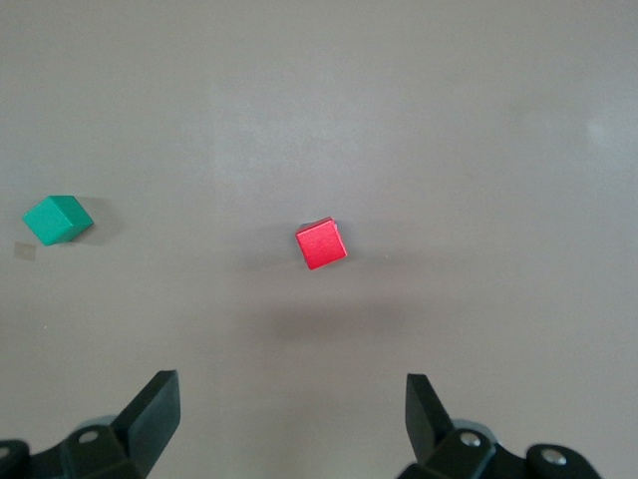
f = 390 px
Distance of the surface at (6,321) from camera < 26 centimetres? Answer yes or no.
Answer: no
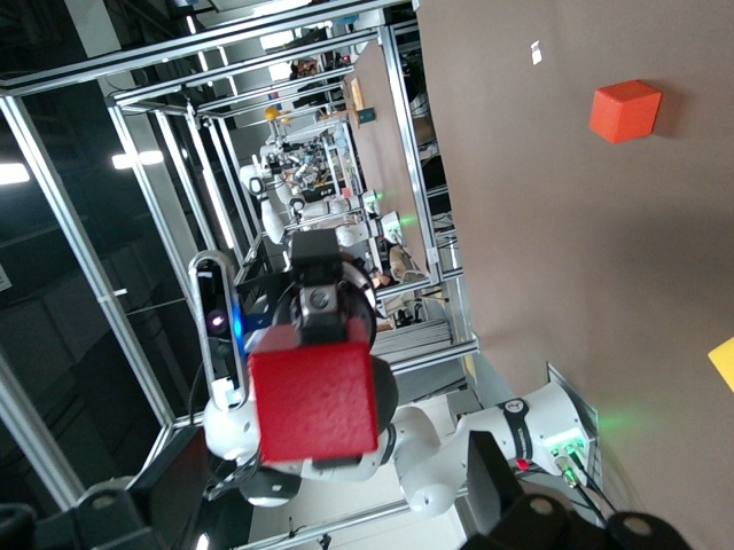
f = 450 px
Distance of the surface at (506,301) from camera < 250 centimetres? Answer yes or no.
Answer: yes
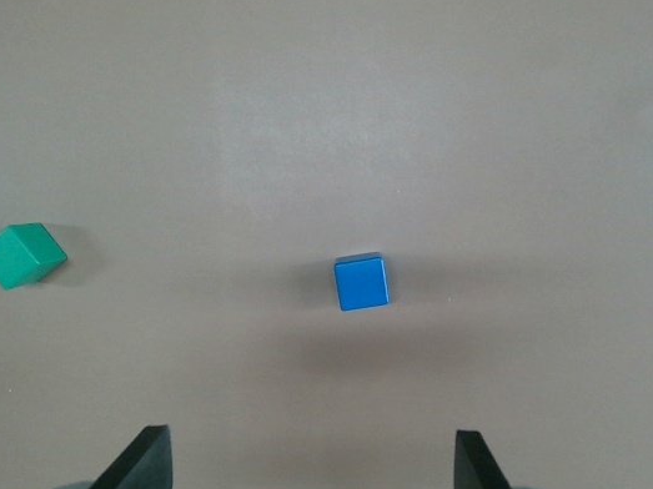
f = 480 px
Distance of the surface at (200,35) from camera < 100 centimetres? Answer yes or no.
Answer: yes
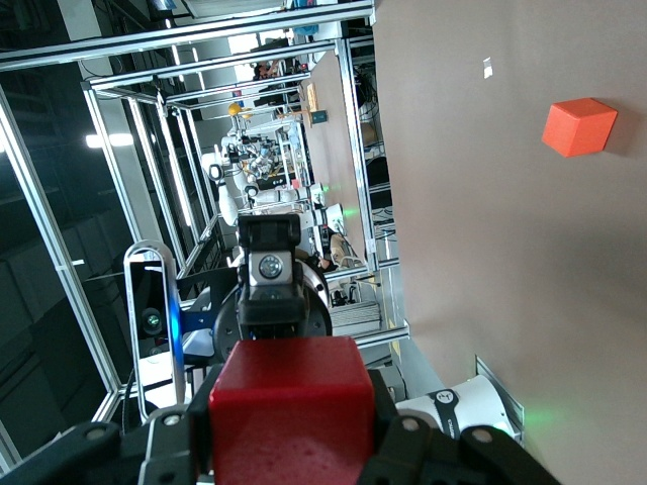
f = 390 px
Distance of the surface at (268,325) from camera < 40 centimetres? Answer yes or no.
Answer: yes
